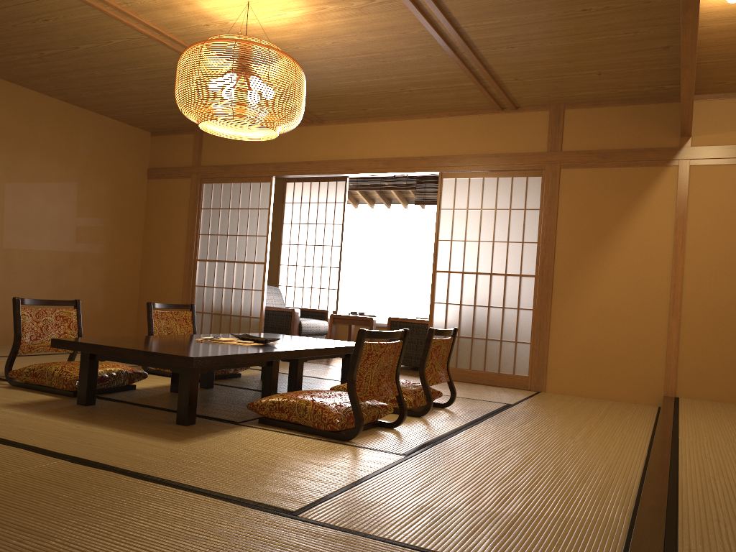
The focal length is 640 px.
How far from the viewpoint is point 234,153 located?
709 cm

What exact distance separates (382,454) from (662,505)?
1.19 m

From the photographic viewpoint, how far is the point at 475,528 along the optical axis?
6.51 ft

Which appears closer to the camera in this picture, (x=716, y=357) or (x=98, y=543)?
(x=98, y=543)

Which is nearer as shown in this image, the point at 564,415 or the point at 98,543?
the point at 98,543

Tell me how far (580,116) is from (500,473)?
3803 millimetres

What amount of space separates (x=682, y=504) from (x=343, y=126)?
5150mm

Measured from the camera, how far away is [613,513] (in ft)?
7.33

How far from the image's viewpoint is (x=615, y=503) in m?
2.35

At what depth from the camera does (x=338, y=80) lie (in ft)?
17.5

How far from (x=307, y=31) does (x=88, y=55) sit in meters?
2.02

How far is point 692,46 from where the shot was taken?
11.2 ft

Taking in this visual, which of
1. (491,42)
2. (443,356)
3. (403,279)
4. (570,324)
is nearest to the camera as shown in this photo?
(443,356)

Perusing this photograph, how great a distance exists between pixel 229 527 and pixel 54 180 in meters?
5.75

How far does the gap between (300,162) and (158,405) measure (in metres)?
3.66

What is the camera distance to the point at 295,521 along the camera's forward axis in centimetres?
193

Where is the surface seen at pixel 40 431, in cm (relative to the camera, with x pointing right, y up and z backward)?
(-145, -63, -282)

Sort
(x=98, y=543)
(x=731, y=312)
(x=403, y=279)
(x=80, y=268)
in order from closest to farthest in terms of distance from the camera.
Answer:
1. (x=98, y=543)
2. (x=731, y=312)
3. (x=80, y=268)
4. (x=403, y=279)

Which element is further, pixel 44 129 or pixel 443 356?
pixel 44 129

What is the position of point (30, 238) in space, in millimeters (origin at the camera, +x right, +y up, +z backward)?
(-3348, 501, -6323)

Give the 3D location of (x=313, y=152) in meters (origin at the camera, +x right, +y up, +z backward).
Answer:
(-0.56, 1.42, -6.63)

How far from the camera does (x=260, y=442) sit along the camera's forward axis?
2917 mm

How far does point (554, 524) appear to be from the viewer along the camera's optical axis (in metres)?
2.08
